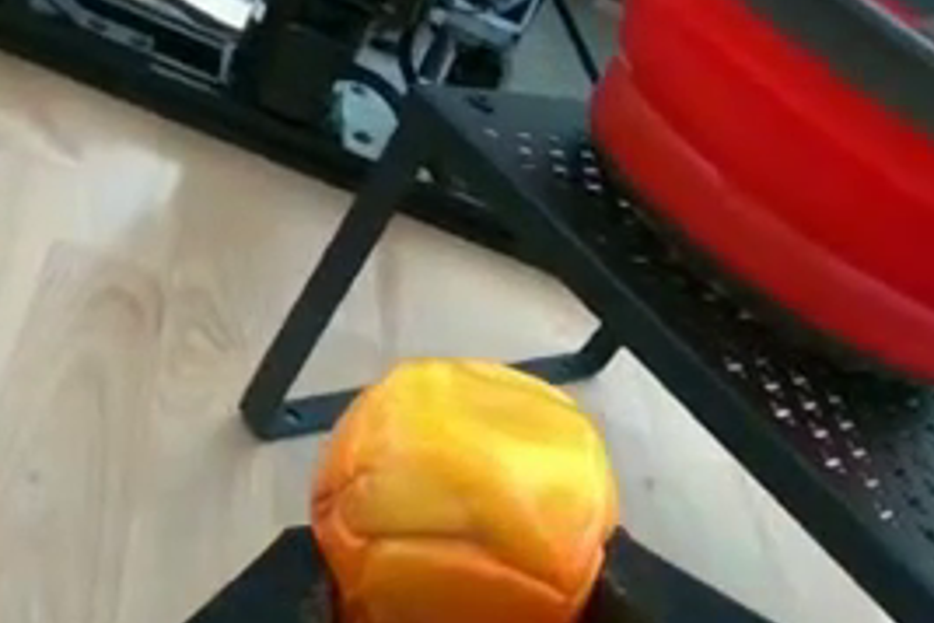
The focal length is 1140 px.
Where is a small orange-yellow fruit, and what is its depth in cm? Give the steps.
Pixel: (456, 544)
Opposite edges: (329, 566), (618, 511)
Size in pixels = sqrt((618 - 329)^2 + (566 - 511)^2) = 294 px
Real size: about 2.4 cm
Depth = focal length * real size / size in pixels = 1140 * 2.4 / 294 = 9.3 cm
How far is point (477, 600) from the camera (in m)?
0.09
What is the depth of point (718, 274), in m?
0.29
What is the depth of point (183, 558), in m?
0.34
